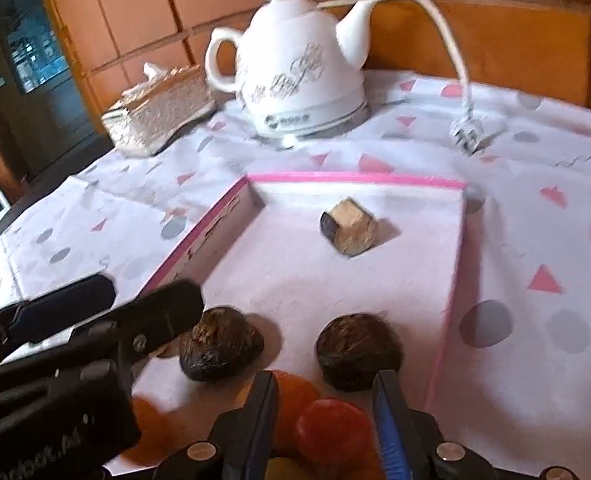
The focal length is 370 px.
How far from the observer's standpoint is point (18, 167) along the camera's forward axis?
307.8cm

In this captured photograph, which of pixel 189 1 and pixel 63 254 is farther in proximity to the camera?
pixel 189 1

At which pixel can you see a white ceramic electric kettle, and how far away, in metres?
(302,71), 0.370 metres

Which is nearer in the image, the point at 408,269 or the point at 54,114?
the point at 408,269

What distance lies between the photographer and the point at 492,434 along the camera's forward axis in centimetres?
13.4

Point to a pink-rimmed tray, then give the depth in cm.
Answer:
(357,178), 28.0 cm

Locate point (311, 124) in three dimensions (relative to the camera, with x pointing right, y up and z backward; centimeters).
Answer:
(1.7, 13.2, -41.1)

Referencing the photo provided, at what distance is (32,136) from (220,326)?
4.23m

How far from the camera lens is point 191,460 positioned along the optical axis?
6.9 centimetres

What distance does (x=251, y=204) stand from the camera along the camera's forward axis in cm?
32.8

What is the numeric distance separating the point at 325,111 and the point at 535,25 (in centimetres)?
27.0

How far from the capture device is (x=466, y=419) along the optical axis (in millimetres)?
143

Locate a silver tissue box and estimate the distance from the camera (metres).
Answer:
(160,116), 0.550 metres

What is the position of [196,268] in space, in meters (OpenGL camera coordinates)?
(-0.075, -0.021, -0.273)

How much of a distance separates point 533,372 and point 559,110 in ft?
1.03

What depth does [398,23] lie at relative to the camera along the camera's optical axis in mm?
419

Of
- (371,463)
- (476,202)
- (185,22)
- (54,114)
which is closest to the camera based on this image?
(371,463)

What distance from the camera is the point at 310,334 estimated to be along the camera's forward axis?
206 millimetres

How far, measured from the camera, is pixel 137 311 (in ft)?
0.35

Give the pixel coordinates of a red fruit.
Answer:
(333, 430)

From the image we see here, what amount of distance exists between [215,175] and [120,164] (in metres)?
0.29
